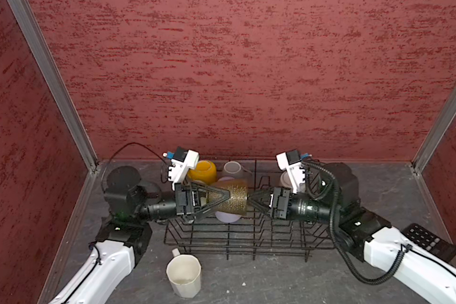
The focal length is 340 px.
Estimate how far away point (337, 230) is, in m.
0.616
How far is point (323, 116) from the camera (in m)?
1.121
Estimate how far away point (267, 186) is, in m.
0.693
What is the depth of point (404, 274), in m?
0.535
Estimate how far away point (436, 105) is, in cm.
109.8
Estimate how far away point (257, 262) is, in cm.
98.6
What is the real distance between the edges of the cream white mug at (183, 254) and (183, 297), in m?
0.107
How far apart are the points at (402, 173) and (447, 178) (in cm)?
14.1
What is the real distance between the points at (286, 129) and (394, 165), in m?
0.429
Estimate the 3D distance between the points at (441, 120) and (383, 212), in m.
0.350
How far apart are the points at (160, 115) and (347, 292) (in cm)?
78.6
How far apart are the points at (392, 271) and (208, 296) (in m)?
0.536
